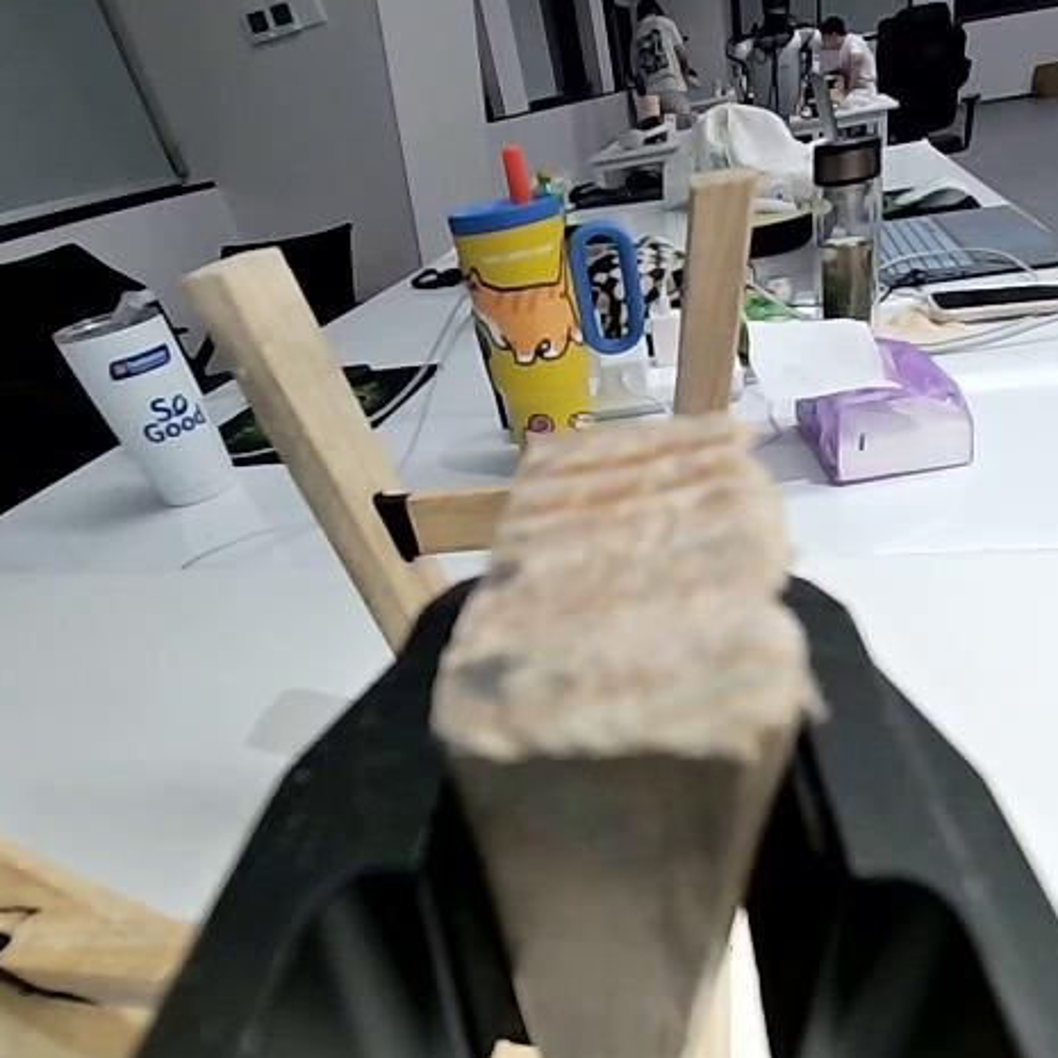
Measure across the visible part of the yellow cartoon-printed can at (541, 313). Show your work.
Actual span ≈ 9.0 cm
Opposite edges: (476, 330), (591, 301)
Apparent span = √((591 - 476)² + (330 - 301)²) = 119 px
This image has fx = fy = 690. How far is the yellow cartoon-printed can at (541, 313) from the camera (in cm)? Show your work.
Distance from the camera = focal length · actual span / apparent span = 690 · 9.0 / 119 = 52.2 cm
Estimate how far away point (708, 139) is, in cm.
144.0
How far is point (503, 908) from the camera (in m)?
0.07
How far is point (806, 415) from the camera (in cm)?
54.5
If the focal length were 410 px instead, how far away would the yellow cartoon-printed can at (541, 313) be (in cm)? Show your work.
Distance from the camera = focal length · actual span / apparent span = 410 · 9.0 / 119 = 31.0 cm
